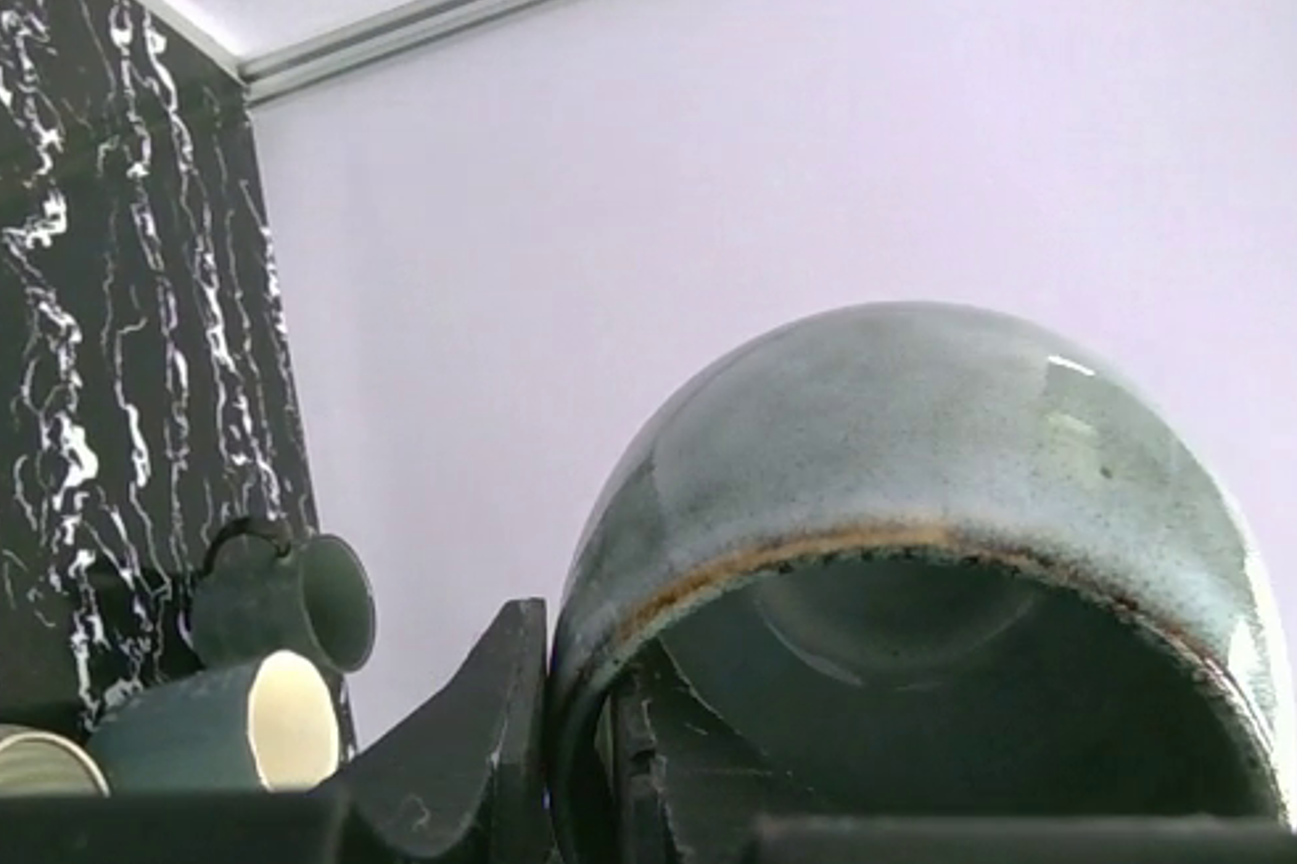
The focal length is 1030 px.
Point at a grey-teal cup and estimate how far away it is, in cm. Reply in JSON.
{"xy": [915, 540], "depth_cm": 10.6}
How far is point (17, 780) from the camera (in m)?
0.417
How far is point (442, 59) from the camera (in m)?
0.884
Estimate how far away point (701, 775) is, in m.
0.087
